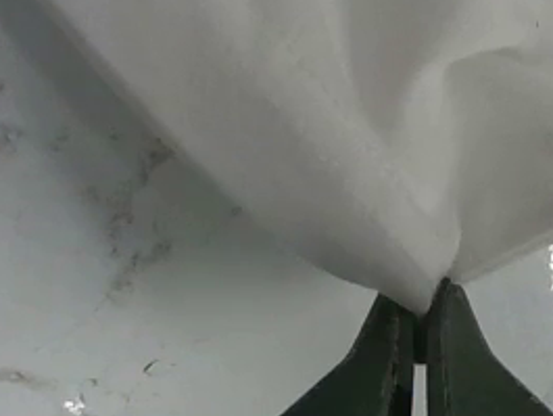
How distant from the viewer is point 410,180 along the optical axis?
0.481 ft

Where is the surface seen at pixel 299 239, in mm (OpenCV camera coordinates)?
(5, 6, 152)

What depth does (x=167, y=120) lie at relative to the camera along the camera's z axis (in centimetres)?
13.2

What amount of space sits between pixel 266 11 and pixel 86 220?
0.05 meters

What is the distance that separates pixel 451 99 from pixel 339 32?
0.03 meters

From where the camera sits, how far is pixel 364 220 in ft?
0.48

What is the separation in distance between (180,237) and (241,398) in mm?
49

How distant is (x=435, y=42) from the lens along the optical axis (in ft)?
0.42

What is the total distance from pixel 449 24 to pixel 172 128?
0.05 m

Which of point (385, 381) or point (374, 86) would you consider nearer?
point (385, 381)

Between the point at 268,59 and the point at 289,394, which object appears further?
the point at 289,394

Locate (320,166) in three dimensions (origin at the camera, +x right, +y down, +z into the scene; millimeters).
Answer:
(8, -7, 140)

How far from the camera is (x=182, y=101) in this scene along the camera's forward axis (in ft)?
0.43

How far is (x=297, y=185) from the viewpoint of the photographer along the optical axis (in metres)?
0.14

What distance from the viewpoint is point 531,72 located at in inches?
5.37

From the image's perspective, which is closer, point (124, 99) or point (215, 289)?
point (124, 99)

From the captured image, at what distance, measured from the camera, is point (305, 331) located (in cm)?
17.0
